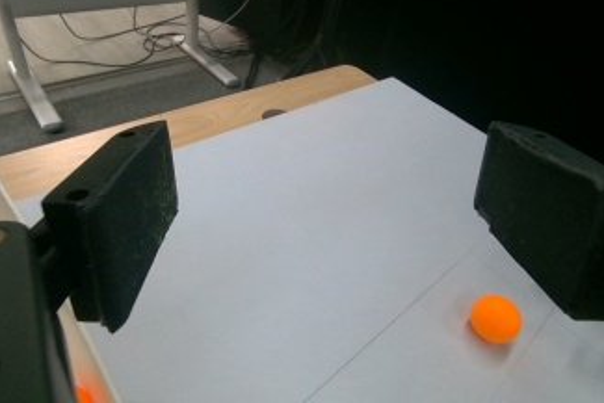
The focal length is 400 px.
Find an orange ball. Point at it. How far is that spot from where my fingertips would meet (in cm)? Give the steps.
Where the fingertips would meet: at (318, 162), depth ≈ 10.8 cm
Orange ball: at (497, 318), depth ≈ 33.5 cm
Ahead = object depth − fingertip depth = 33.5 − 10.8 = 22.7 cm
Right of the fingertips ≈ 15.9 cm
Down from the fingertips ≈ 12.0 cm
Distance = √(ahead² + right² + down²) = √(22.7² + 15.9² + 12.0²) = 30.2 cm
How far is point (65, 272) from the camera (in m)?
0.073
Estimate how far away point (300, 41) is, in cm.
192.0
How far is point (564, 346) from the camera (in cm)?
36.7
